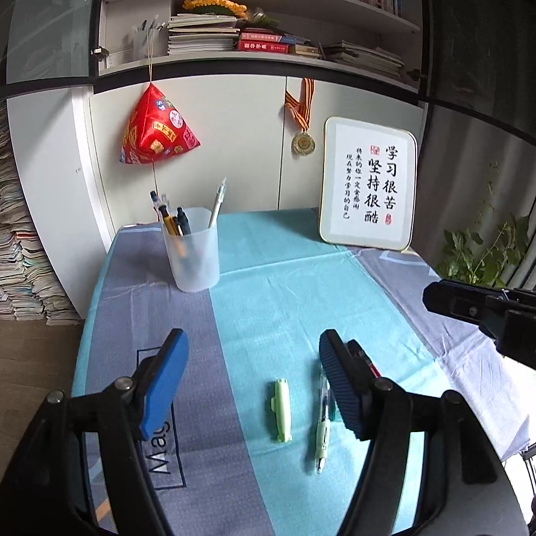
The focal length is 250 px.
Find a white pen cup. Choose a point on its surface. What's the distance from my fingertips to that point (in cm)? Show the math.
Where the fingertips would meet: pixel (257, 335), depth ≈ 13.1 cm
White pen cup: pixel (193, 254), depth ≈ 30.6 cm
Ahead = object depth - fingertip depth = 30.6 - 13.1 = 17.5 cm
Right of the fingertips ≈ -7.9 cm
Down from the fingertips ≈ -5.3 cm
Total distance = √(ahead² + right² + down²) = √(17.5² + (-7.9)² + (-5.3)²) = 19.9 cm
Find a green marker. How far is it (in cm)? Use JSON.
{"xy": [280, 404], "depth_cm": 21.4}
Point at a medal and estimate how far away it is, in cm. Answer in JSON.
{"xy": [302, 144], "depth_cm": 63.8}
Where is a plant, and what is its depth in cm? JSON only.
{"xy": [474, 263], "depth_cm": 48.5}
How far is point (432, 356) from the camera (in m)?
0.257
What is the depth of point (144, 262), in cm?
38.5
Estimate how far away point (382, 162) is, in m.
0.398
